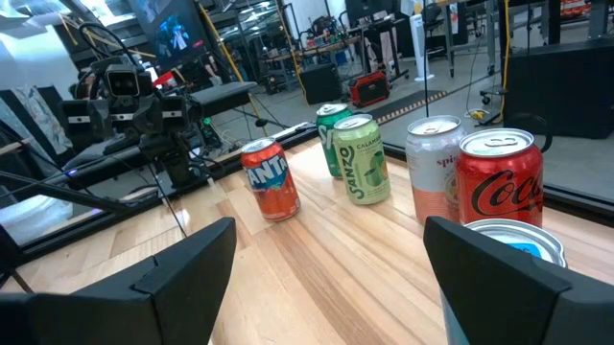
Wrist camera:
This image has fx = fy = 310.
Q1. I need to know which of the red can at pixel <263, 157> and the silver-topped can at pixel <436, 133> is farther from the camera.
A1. red can

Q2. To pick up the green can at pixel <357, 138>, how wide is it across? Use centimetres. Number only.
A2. 6.2

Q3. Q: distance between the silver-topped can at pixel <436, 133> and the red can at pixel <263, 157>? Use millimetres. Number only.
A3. 231

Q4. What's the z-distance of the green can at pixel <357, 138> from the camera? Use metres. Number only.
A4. 0.411

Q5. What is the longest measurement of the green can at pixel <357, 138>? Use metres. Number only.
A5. 0.127

